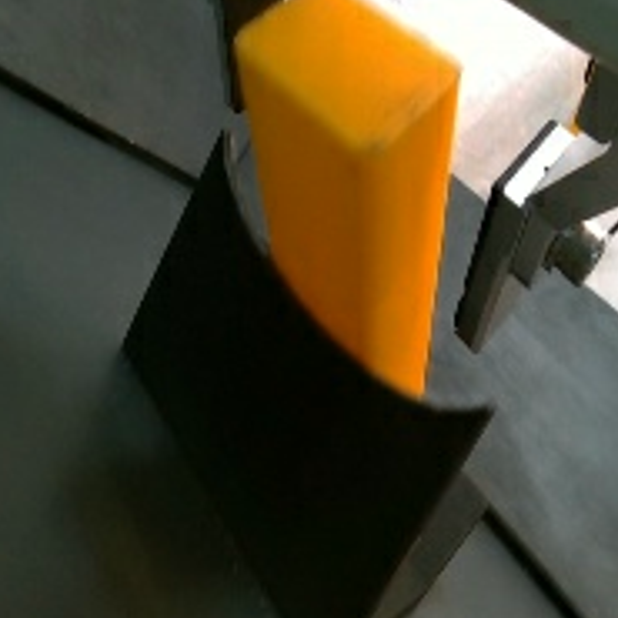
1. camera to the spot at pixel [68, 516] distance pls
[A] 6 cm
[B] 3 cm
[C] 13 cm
C
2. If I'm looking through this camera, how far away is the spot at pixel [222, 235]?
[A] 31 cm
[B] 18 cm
B
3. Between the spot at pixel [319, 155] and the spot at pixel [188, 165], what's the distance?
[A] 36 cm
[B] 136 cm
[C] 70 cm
A
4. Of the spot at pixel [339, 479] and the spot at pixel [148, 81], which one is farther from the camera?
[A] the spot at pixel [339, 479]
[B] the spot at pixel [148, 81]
B
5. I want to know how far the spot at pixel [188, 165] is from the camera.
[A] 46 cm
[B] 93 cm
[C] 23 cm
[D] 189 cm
A
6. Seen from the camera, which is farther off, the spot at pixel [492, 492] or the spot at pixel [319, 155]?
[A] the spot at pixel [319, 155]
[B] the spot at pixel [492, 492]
B
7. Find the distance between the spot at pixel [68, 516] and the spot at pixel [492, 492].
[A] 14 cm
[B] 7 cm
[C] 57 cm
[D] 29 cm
D
